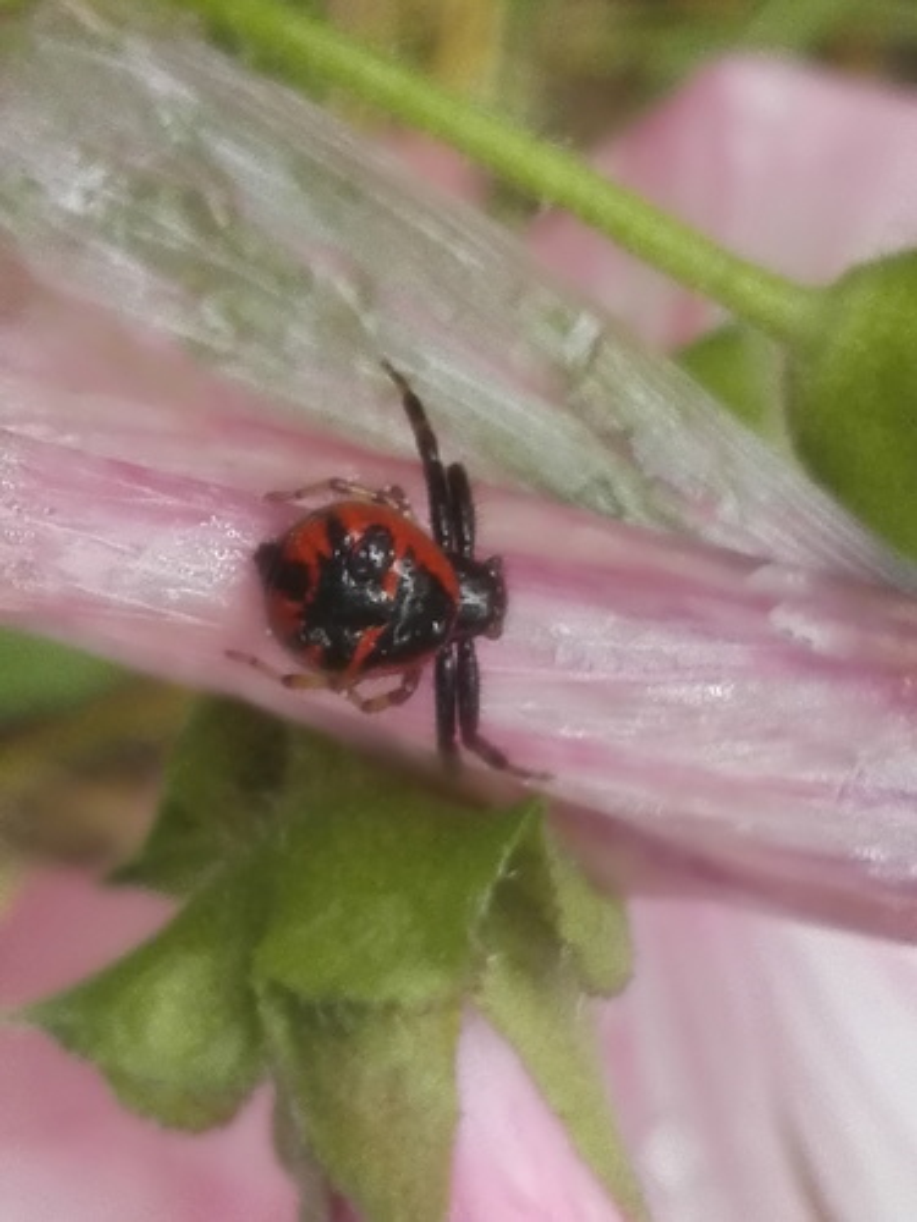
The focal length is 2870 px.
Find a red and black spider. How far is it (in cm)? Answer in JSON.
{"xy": [390, 592], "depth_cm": 9.5}
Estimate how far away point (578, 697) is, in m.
0.085
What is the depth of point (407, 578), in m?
0.096
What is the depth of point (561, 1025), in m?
0.086
